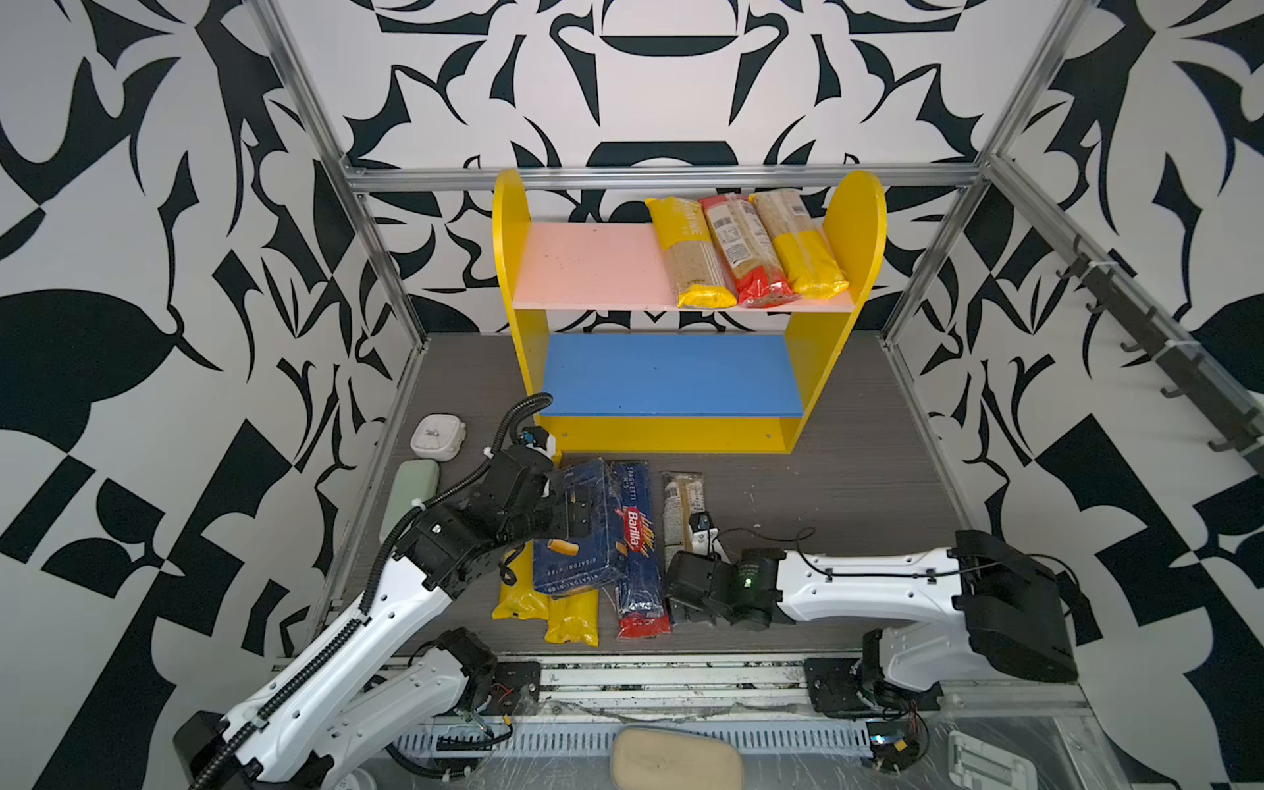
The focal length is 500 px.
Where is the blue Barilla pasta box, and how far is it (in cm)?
(582, 564), 77.0 cm
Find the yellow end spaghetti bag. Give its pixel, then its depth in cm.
(812, 264), 71.9 cm
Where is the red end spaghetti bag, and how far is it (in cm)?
(748, 251), 72.9 cm
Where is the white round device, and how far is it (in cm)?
(436, 436), 100.1 cm
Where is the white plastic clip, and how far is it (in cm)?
(974, 763), 67.7 cm
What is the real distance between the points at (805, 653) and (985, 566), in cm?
44.5
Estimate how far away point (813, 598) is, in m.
0.52
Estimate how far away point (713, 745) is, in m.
0.70
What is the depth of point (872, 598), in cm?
48.6
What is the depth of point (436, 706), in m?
0.59
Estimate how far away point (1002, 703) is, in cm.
73.8
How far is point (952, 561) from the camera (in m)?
0.46
